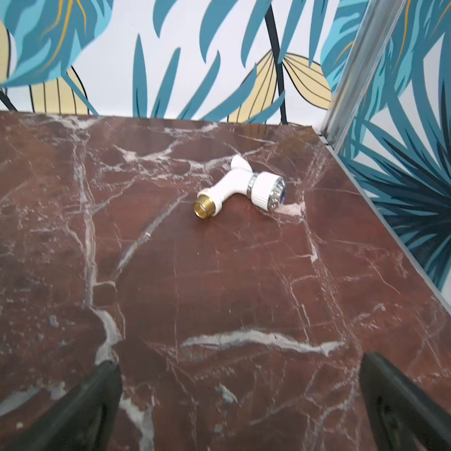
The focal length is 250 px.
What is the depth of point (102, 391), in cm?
8.4
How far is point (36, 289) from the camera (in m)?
0.199
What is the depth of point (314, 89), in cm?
45.2
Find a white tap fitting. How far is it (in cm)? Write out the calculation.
Pixel: (259, 185)
Edge pixels: (205, 188), (284, 180)
Apparent span = sqrt((284 - 205)**2 + (188 - 180)**2) = 79 px
Real span ~ 8.6 cm
Distance = focal length * real span / apparent span = 250 * 8.6 / 79 = 27.2 cm
